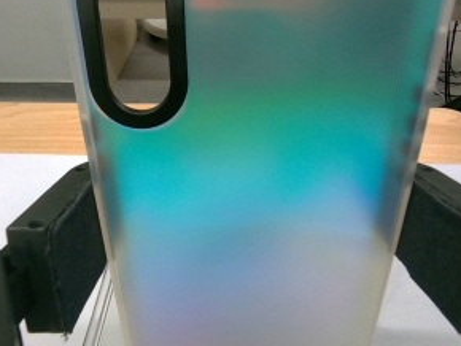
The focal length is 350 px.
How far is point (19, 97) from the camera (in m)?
1.395
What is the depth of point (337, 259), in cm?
8.1
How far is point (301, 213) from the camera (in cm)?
7.6
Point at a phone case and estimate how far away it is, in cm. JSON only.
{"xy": [256, 162], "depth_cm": 7.0}
